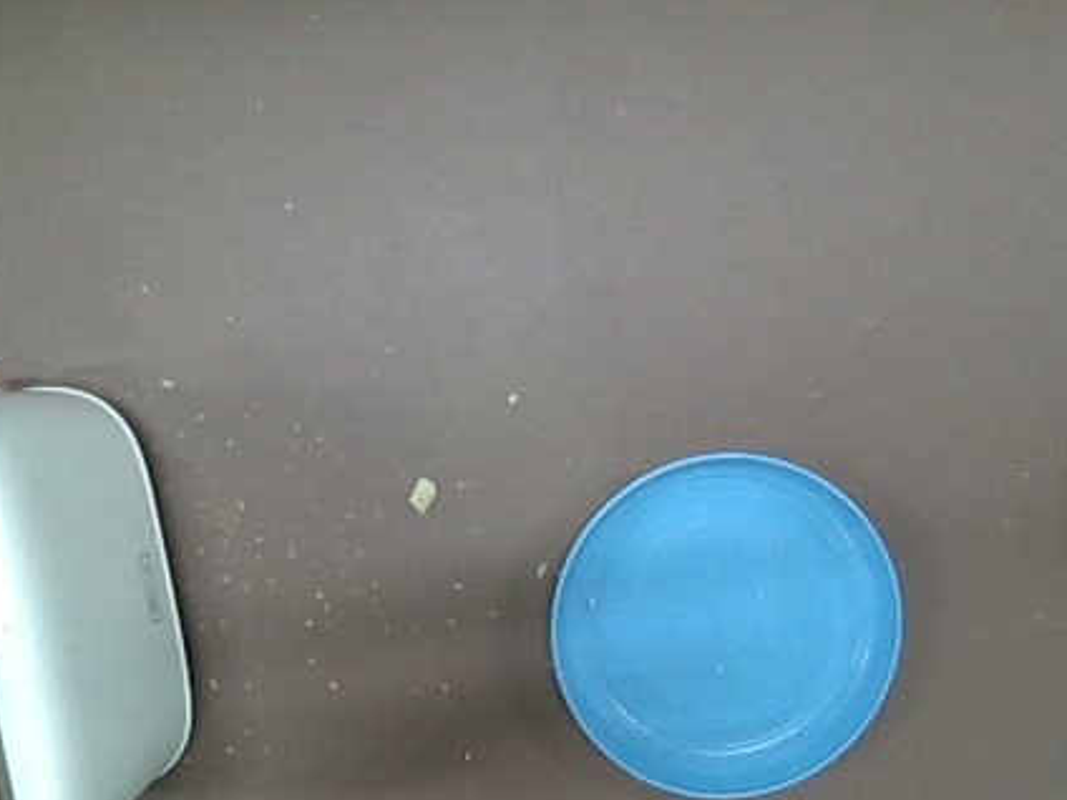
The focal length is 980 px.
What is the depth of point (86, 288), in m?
0.547
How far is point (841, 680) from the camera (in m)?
0.566
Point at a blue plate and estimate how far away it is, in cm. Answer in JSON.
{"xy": [731, 594], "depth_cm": 56.5}
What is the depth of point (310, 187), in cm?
54.5
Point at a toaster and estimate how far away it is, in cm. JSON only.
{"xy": [3, 489], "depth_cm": 40.7}
